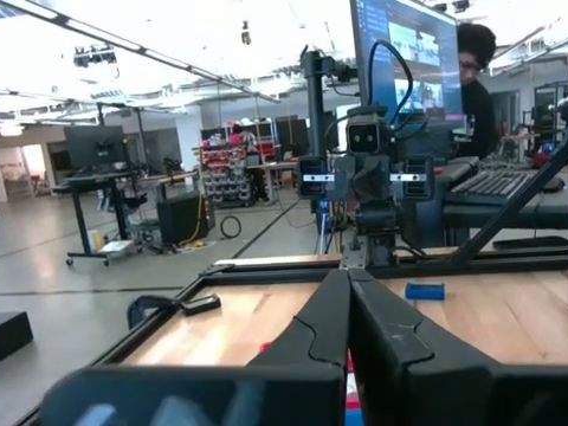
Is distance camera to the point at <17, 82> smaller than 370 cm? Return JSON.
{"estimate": false}
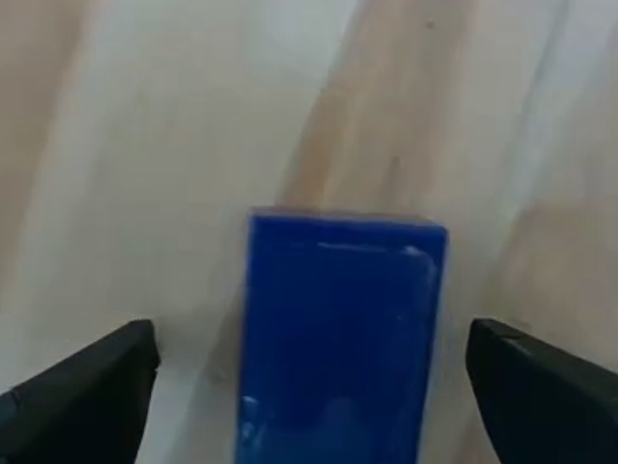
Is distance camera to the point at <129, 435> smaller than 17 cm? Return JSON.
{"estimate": true}
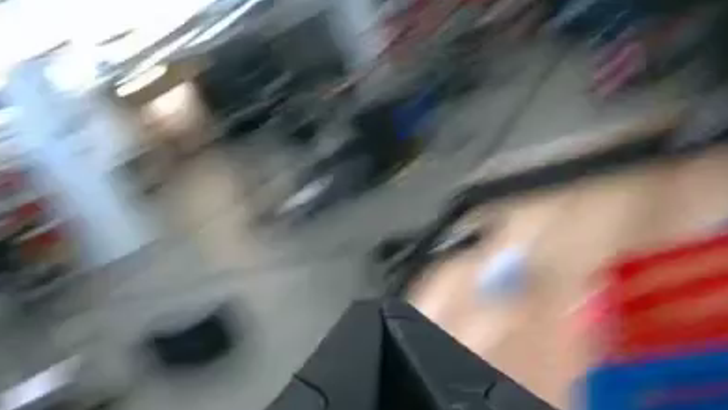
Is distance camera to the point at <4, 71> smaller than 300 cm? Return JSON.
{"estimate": false}
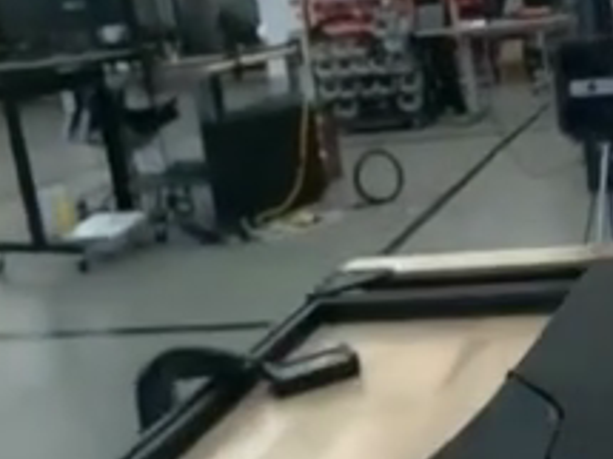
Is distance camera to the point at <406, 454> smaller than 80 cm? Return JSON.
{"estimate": true}
